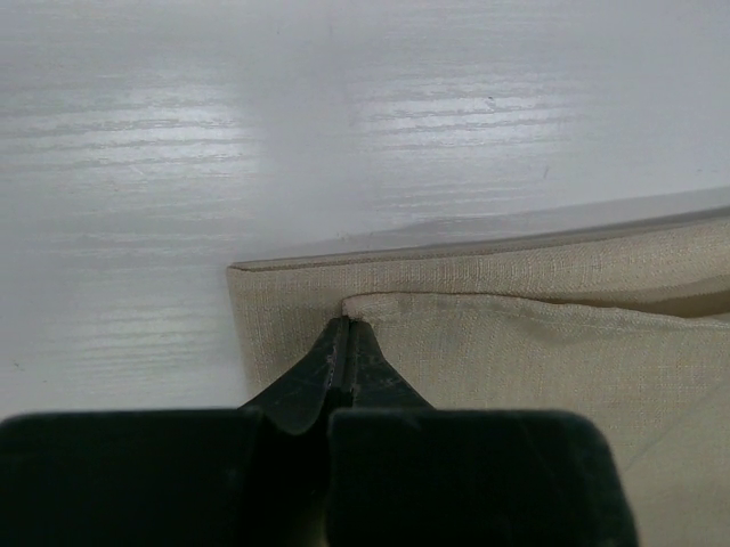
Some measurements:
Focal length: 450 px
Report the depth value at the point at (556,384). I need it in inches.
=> about 7 inches
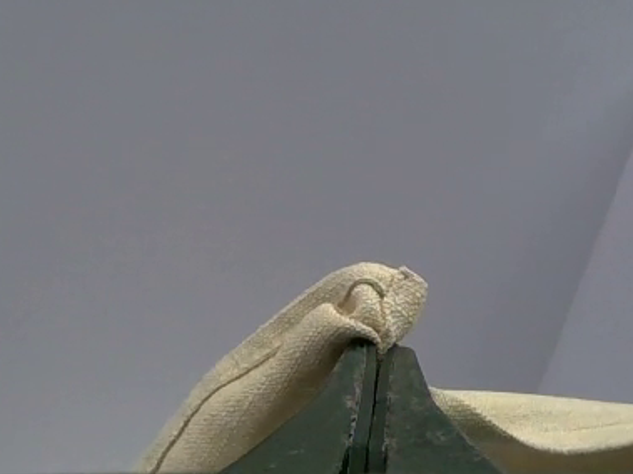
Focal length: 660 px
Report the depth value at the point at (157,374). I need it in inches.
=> about 33 inches
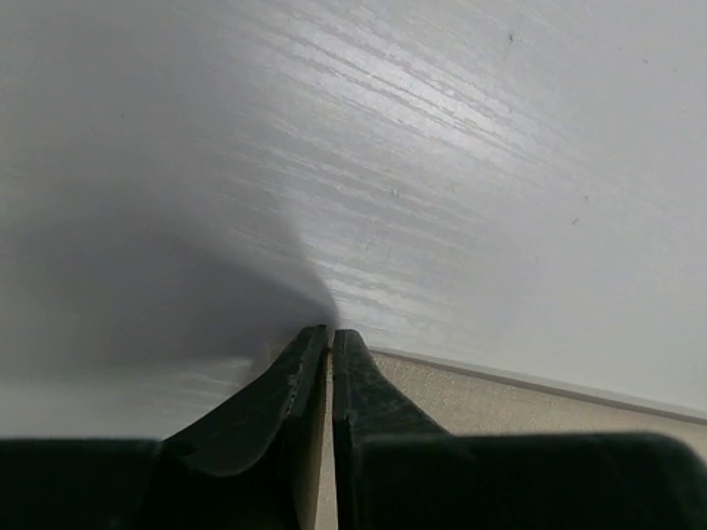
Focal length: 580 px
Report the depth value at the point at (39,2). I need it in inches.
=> about 4 inches
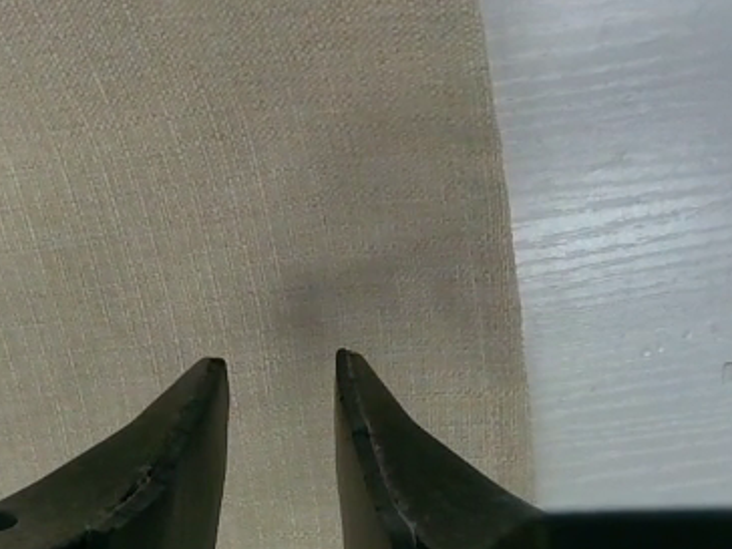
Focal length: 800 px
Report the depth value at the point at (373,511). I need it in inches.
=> about 3 inches
